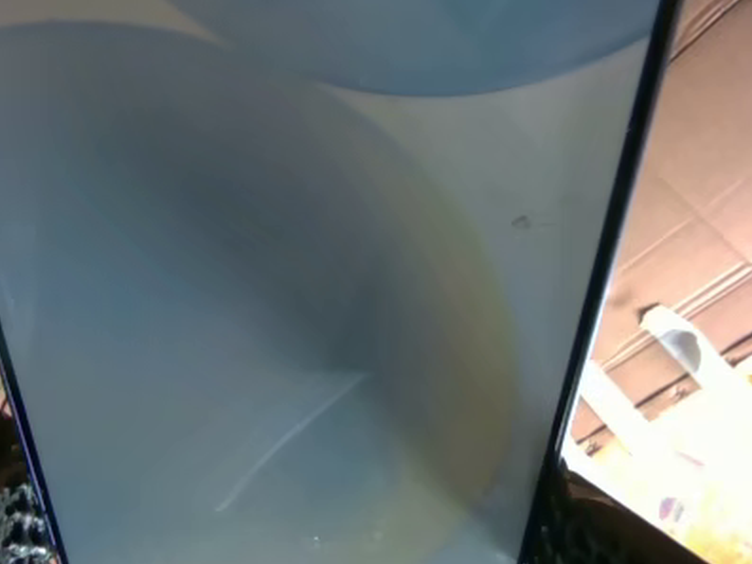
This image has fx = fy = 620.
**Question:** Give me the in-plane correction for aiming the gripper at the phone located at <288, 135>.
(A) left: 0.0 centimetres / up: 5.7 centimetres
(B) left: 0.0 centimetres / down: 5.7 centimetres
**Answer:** (A)

